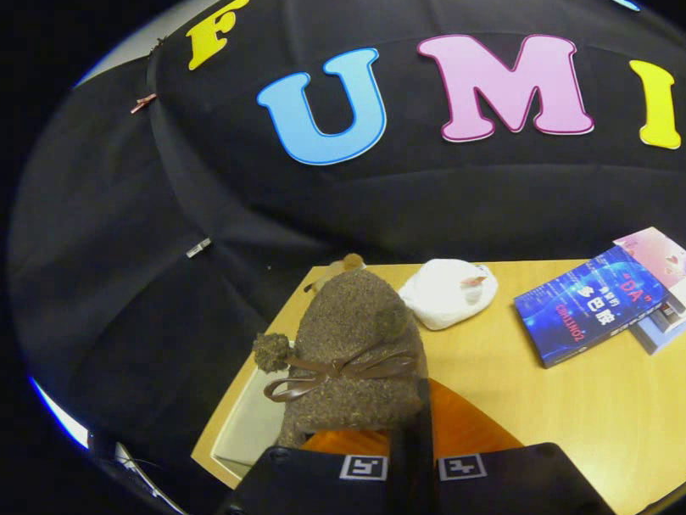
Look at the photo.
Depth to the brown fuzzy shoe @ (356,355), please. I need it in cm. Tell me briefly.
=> Depth: 13.4 cm.
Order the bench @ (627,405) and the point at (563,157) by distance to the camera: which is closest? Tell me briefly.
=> Looks like the bench @ (627,405).
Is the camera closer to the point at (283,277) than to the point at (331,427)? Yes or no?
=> No
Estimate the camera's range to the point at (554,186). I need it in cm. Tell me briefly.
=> Approximately 48.2 cm.
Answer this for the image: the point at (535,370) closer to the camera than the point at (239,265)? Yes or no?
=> Yes
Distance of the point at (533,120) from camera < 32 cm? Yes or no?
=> No
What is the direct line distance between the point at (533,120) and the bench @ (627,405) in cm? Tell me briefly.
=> Looks like 65.3 cm.
